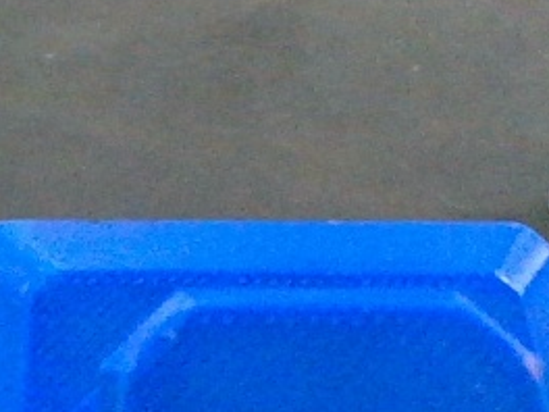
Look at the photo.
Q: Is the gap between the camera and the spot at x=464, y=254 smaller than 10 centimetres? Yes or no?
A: yes
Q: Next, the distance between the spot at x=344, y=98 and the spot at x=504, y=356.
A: 0.556 metres
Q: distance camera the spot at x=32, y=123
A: 0.583 metres
